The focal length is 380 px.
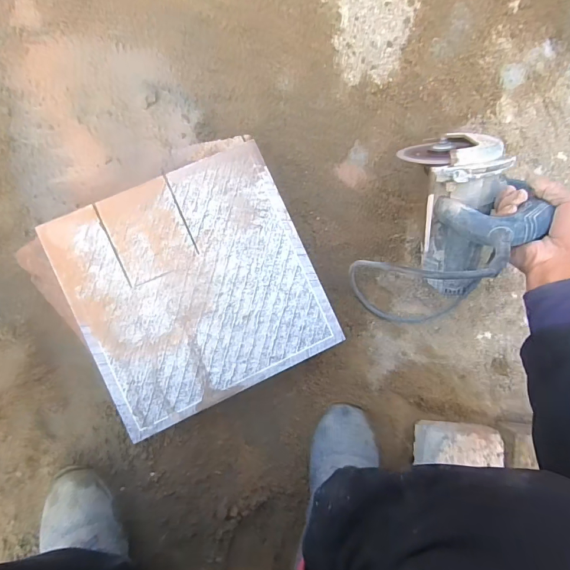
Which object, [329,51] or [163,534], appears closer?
[163,534]

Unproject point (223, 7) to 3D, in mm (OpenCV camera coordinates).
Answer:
(-94, -423, 582)

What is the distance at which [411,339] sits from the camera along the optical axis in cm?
59.6

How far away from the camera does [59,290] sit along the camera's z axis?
482mm

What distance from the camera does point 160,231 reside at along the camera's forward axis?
0.49 metres

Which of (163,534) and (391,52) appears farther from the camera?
(391,52)

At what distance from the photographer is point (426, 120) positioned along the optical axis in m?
0.62

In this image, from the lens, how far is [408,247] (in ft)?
1.98

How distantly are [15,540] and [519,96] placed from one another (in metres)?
1.01

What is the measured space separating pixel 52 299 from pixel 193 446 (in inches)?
11.02

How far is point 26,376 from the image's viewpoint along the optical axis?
20.42 inches

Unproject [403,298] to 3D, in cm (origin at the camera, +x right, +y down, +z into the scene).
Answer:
(18.5, 2.1, 59.3)

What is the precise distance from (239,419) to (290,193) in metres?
0.35

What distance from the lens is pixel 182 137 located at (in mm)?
572

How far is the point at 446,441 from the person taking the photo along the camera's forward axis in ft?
1.78

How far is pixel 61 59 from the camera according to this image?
55.2 centimetres

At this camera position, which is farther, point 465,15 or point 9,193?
point 465,15

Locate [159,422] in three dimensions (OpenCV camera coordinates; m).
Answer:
(-0.160, 0.174, 0.483)

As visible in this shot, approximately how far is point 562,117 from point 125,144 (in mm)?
713

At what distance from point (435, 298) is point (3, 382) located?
624 millimetres

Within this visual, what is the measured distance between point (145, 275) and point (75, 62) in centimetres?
34.2
